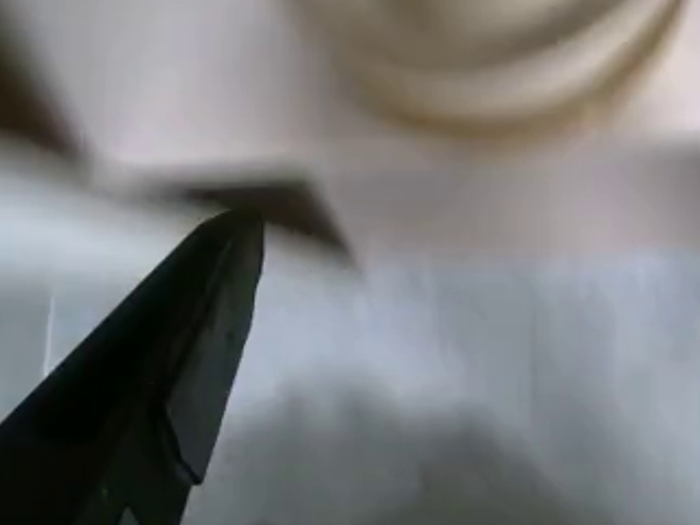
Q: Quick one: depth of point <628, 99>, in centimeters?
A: 30.5 cm
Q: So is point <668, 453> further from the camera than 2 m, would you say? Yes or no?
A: no
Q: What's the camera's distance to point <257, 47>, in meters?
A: 0.379 m
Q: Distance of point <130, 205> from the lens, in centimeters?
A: 39.2 cm
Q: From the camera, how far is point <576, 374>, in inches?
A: 25.9 in
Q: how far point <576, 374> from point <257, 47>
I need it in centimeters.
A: 43.8 cm
